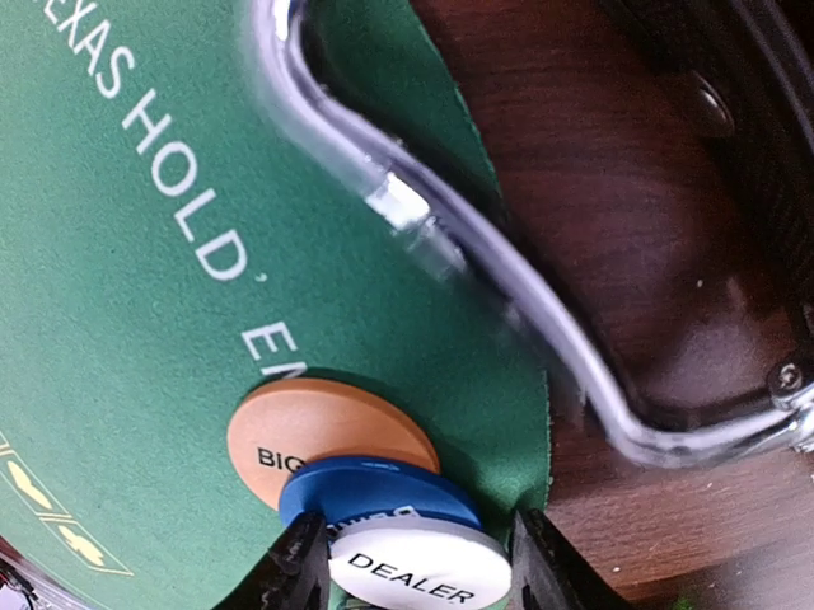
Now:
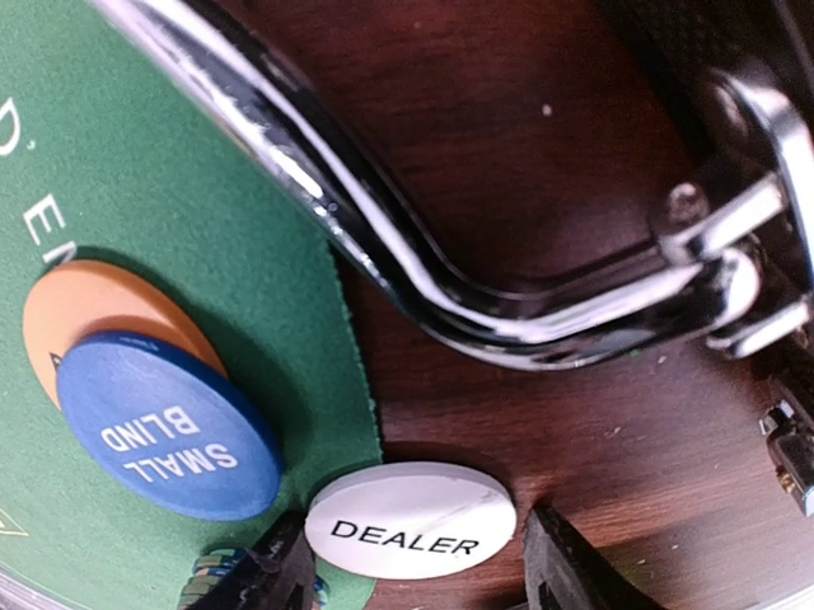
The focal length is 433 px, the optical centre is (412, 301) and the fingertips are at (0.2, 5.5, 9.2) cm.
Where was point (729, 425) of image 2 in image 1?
[788, 477]
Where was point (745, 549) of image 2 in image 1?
[797, 574]
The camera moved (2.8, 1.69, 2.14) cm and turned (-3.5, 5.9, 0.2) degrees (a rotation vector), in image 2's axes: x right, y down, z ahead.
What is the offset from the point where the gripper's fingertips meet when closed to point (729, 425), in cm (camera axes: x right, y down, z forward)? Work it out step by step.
Match in image 1: (788, 477)
Lens distortion: too large to triangulate
Estimated depth ≈ 7.6 cm
Right of the camera ≈ 7.1 cm
Down from the camera ≈ 2.8 cm
Offset = (right, down, depth) - fingertips = (7.1, 2.8, 7.6) - (0.2, 5.5, 9.2) = (6.9, -2.7, -1.6) cm
If I closed now, would that point be between the fingertips? no
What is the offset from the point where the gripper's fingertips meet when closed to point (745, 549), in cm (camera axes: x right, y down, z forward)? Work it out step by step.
Match in image 1: (797, 574)
Lens distortion: too large to triangulate
Estimated depth ≈ 11.2 cm
Right of the camera ≈ 12.8 cm
Down from the camera ≈ 9.5 cm
Offset = (right, down, depth) - fingertips = (12.8, 9.5, 11.2) - (0.2, 5.5, 9.2) = (12.6, 4.0, 2.0) cm
If I closed now, would that point be between the fingertips? no
